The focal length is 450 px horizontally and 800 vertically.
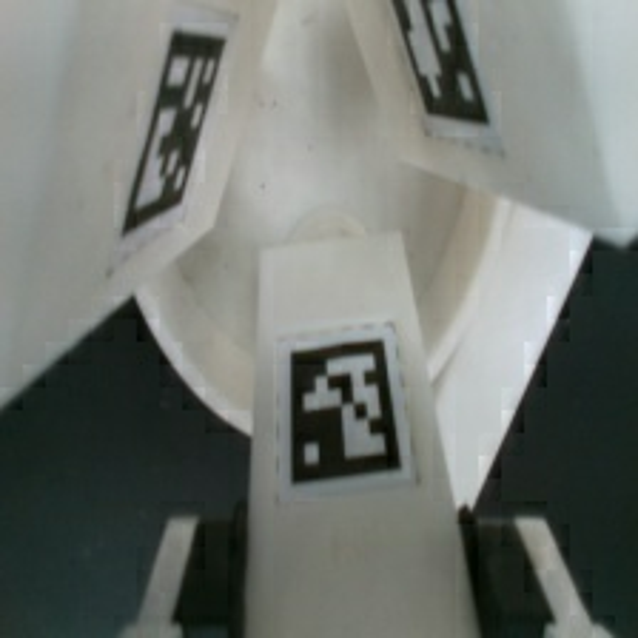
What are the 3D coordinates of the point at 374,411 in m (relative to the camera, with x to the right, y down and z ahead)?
(0.009, 0.009, 0.077)

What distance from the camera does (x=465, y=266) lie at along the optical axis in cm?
12.4

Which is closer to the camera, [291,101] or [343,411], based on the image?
[343,411]

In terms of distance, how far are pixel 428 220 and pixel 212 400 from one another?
0.070 meters

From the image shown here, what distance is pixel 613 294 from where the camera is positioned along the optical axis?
150mm

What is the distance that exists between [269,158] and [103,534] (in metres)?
0.103

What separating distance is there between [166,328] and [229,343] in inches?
0.82

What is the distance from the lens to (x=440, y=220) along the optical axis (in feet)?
0.443

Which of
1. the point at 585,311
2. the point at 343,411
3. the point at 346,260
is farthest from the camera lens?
the point at 585,311

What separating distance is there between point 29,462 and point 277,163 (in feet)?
0.358

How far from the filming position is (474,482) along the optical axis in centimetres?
12.9

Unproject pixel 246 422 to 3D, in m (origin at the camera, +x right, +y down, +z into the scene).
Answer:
(-0.022, 0.017, 0.125)

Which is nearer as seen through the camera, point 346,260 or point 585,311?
point 346,260

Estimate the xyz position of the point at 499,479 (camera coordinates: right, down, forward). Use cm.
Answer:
(6.4, 3.4, 16.5)

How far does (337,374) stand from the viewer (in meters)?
0.088

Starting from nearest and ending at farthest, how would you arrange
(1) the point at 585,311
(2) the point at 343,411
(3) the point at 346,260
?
(2) the point at 343,411 → (3) the point at 346,260 → (1) the point at 585,311

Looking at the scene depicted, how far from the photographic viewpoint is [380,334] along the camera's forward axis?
9.9cm

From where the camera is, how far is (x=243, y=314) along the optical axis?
0.451ft

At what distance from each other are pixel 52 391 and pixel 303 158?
0.098 metres

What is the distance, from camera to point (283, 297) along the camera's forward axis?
0.105m

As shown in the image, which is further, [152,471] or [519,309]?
[152,471]

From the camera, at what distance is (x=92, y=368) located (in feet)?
0.498

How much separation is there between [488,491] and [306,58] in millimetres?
109
